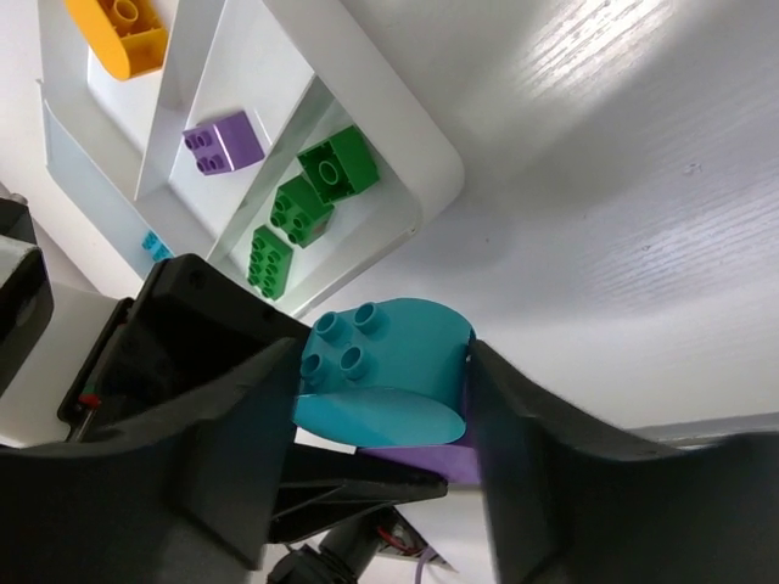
Query: If you read the photo like a line of Hebrew text, does the purple lego located at <223, 145> come before or after the middle?
A. after
B. before
Result: A
Query: Could the gripper sweep through the whole left half of the photo and hit the purple lego located at <223, 145>?
A. no
B. yes
Result: B
